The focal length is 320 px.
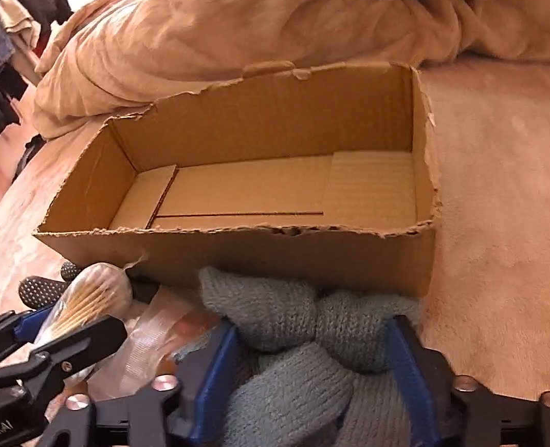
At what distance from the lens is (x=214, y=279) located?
129 mm

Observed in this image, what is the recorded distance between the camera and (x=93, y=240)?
0.500ft

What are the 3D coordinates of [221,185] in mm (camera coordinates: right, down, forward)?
(-41, -29, 237)

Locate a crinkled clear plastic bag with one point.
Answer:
[154, 339]

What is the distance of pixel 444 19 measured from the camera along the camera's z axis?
0.240 metres

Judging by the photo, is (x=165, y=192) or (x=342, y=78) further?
(x=165, y=192)

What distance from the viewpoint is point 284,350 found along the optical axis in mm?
108

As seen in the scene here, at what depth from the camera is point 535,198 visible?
0.146 metres

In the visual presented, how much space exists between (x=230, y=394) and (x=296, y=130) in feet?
0.562

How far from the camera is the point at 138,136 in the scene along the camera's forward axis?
253mm

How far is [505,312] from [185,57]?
0.399 meters

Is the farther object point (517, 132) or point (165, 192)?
point (165, 192)

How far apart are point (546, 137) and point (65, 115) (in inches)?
31.73

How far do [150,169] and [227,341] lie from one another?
8.97 inches

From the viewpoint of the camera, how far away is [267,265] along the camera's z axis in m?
0.124

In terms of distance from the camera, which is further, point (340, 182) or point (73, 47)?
point (73, 47)

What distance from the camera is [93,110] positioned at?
507 millimetres

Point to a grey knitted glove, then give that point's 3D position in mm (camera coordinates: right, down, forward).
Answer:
(309, 380), at (10, 53, 97)

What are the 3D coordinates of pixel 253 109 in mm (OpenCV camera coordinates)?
(-16, -78, 209)
